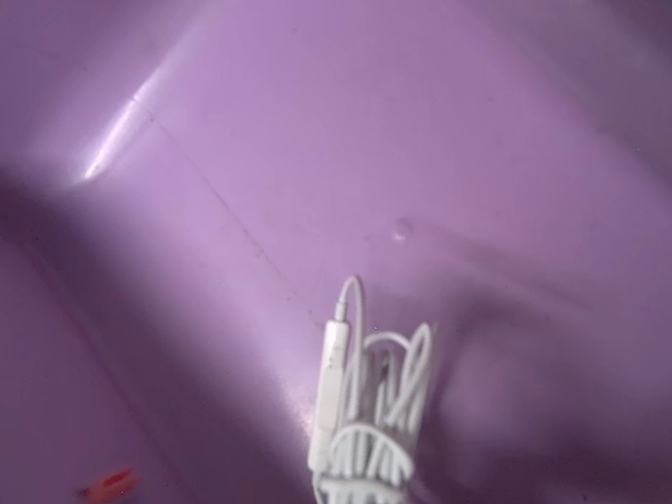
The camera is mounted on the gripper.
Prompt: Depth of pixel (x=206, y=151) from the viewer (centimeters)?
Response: Around 14 centimeters.

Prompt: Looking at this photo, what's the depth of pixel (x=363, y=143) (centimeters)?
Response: Looks like 12 centimeters.

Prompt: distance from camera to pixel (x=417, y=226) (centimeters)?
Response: About 12 centimeters from the camera.

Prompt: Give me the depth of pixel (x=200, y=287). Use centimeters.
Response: Maybe 13 centimeters.

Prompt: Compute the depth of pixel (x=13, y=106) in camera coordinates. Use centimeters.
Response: Somewhere near 14 centimeters.

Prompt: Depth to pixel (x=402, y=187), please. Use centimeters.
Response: 12 centimeters.

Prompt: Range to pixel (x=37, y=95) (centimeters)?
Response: The depth is 14 centimeters.

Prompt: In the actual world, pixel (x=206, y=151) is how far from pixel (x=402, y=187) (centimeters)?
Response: Approximately 6 centimeters.

